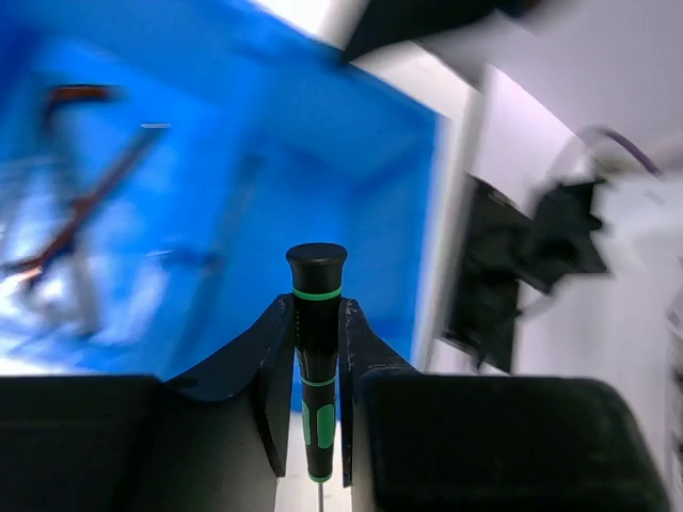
farther of point column 618, row 106 and point column 224, row 79: point column 618, row 106
point column 488, row 141 minus point column 412, row 481 depth (centimeters): 50.8
point column 34, row 35 depth estimate (centimeters): 29.2
